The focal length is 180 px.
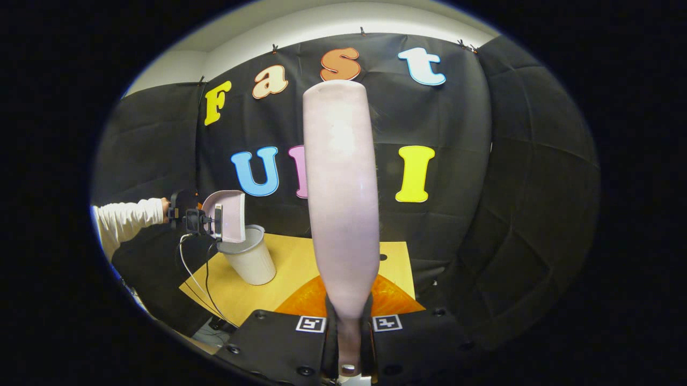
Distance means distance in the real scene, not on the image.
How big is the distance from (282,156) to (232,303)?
816mm

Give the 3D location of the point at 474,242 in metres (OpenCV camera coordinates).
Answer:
(0.683, 0.267, 0.680)

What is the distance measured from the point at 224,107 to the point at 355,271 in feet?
3.917

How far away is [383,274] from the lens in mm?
668

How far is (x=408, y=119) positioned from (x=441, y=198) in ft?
1.471

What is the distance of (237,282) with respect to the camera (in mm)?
586

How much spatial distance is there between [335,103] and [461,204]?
2.901 feet

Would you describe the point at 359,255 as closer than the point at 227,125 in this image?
Yes

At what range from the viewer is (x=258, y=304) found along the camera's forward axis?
0.487 metres

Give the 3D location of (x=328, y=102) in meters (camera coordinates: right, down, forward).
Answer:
(-0.009, -0.057, 0.077)

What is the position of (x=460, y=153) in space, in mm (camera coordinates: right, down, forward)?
(532, -231, 635)

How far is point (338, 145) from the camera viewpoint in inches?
3.14

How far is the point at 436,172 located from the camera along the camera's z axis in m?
0.699

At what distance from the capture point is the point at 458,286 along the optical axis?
0.704 metres

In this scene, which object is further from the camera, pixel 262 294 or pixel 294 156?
pixel 294 156

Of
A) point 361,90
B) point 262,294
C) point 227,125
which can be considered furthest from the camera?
point 227,125

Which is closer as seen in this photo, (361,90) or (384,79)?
(361,90)

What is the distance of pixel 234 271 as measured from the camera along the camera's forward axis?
2.141 ft

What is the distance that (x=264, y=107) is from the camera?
2.311ft

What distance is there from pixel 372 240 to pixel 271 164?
854 millimetres

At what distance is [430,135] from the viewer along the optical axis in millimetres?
642

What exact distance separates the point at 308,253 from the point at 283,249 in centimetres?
15.6

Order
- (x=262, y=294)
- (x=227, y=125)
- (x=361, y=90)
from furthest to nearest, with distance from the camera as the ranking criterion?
(x=227, y=125), (x=262, y=294), (x=361, y=90)
